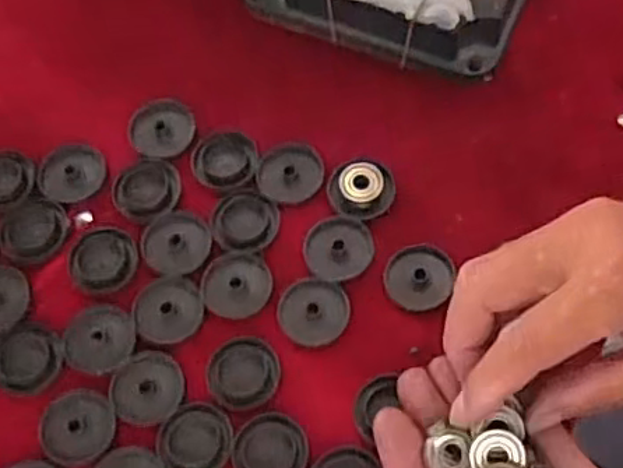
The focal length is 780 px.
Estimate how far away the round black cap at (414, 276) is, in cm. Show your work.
Opposite edges: (383, 279), (454, 279)
True size ≈ 3.4 cm
Apparent size = 454 − 383 = 71 px
Depth = focal length × true size ÷ apparent size = 780 × 3.4 ÷ 71 = 37.4 cm
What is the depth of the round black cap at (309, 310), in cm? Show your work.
Opposite edges: (276, 314), (350, 314)
True size ≈ 3.5 cm
Apparent size = 350 − 276 = 74 px
Depth = focal length × true size ÷ apparent size = 780 × 3.5 ÷ 74 = 36.9 cm
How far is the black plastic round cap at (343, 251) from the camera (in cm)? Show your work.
Opposite edges: (303, 251), (375, 251)
True size ≈ 3.5 cm
Apparent size = 375 − 303 = 72 px
Depth = focal length × true size ÷ apparent size = 780 × 3.5 ÷ 72 = 37.9 cm
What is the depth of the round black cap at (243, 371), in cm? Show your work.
Opposite edges: (244, 338), (244, 412)
True size ≈ 3.4 cm
Apparent size = 412 − 338 = 74 px
Depth = focal length × true size ÷ apparent size = 780 × 3.4 ÷ 74 = 35.8 cm
